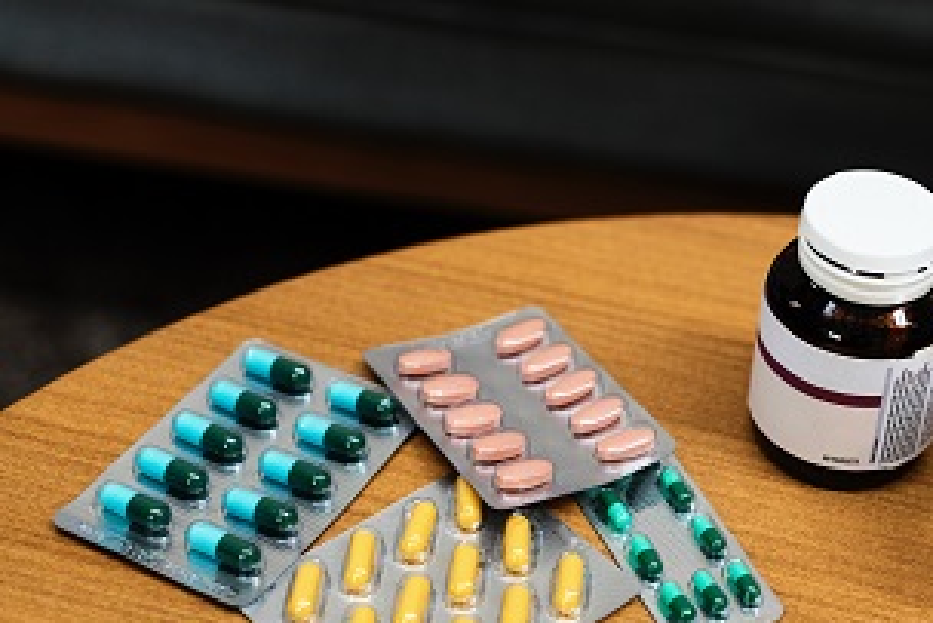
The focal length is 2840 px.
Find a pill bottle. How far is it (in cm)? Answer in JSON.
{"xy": [854, 332], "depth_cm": 68.5}
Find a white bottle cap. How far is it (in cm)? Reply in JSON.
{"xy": [873, 237], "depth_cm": 67.5}
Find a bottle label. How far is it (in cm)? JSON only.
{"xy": [845, 400], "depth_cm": 69.6}
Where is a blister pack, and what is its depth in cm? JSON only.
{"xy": [434, 606], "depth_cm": 67.8}
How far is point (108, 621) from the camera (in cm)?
66.8
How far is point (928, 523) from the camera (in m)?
0.718
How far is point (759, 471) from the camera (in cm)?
72.5
